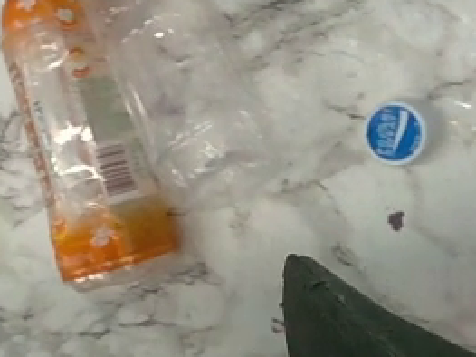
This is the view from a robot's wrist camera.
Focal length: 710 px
Which vertical rule-of-thirds line is the cap at pixel (399, 133) farther from: right or left?
A. right
B. left
Answer: B.
If the picture were flipped upside down, would the cap at pixel (399, 133) be above the bottle at pixel (158, 24)?
A. no
B. yes
Answer: B.
If you reflected this image in a mirror held along its side edge, would the reflection show the cap at pixel (399, 133) to the right or left of the bottle at pixel (158, 24)?
A. right
B. left
Answer: B.
On which side should I place a label so it sits over the bottle at pixel (158, 24), left or right?
A. right
B. left
Answer: B.
